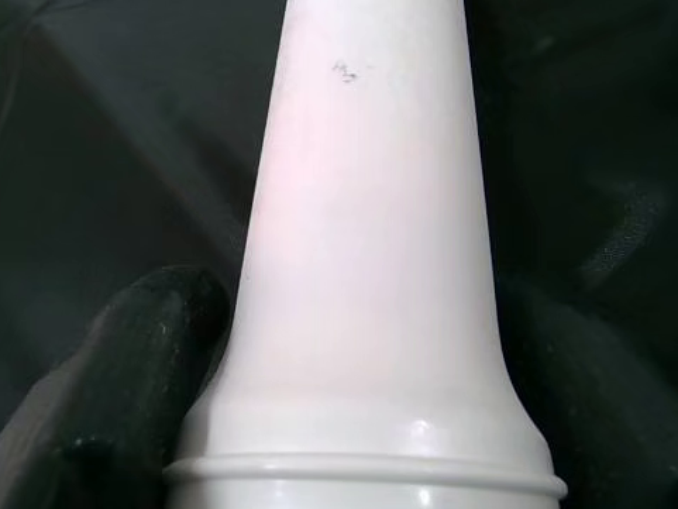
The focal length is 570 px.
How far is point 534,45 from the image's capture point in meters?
0.123

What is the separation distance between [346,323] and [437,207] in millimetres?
22

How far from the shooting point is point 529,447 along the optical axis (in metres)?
0.065

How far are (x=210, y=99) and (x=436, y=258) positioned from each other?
88mm

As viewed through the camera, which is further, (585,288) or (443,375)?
(585,288)

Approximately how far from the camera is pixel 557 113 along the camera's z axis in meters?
0.115

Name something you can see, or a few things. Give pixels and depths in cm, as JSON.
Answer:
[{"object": "tapered white plastic table leg", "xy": [367, 191], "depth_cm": 7.9}]

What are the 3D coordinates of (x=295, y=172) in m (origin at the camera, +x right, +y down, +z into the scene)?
(-0.007, -0.012, 0.085)

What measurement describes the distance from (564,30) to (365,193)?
0.072 m

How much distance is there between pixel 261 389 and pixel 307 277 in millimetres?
16

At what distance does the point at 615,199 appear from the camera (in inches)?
4.12

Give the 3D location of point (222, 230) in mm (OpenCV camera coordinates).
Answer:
(-25, -5, 122)

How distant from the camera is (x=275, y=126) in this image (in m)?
0.094

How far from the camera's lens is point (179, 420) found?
6.8cm

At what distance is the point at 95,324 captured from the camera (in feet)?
0.229

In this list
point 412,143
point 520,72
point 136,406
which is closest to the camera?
point 136,406

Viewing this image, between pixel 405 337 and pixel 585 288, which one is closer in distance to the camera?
pixel 405 337

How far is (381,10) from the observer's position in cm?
9.7
